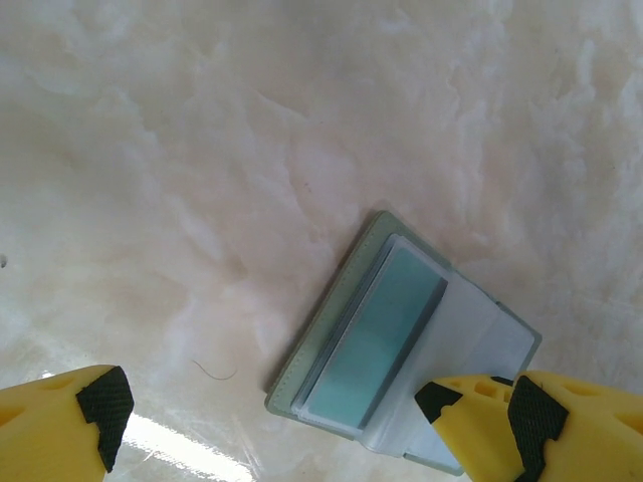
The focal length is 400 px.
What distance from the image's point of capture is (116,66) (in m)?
0.130

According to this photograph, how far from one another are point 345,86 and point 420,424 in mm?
175

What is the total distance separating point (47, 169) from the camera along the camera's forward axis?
128mm

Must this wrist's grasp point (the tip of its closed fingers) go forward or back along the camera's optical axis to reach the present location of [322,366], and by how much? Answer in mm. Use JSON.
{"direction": "forward", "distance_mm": 83}

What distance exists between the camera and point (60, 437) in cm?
7.1

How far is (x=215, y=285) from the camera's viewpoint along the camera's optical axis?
0.526 feet

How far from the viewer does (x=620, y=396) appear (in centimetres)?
7.6

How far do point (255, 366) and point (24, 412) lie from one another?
0.367 feet

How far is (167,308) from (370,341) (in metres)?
0.091

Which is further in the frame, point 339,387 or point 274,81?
point 339,387

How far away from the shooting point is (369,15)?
0.542 feet

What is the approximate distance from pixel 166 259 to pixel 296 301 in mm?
59

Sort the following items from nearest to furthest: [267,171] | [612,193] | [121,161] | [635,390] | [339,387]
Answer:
[121,161], [267,171], [339,387], [612,193], [635,390]

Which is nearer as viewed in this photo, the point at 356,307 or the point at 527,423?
the point at 527,423

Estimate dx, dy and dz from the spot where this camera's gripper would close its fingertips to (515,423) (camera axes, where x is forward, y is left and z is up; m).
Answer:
(-0.002, -0.047, -0.008)

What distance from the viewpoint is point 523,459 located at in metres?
0.089

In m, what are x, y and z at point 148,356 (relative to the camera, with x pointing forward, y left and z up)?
(0.154, 0.065, -0.044)

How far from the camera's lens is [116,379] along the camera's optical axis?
0.293 feet

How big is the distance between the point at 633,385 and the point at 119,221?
414mm

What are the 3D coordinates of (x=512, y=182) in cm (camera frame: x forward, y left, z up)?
(22.2, -11.2, 3.5)

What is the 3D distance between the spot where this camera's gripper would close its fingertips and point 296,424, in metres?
0.111

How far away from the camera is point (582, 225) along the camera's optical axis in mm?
258

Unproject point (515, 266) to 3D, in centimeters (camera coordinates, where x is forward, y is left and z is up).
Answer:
(23.7, -12.1, -1.3)

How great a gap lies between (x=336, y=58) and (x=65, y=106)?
10.2 centimetres

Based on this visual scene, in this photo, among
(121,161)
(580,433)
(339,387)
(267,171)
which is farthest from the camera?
(339,387)

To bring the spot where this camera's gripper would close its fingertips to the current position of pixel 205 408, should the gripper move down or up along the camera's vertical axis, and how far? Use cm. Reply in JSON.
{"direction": "down", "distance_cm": 3.6}

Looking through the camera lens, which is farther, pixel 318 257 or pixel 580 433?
pixel 318 257
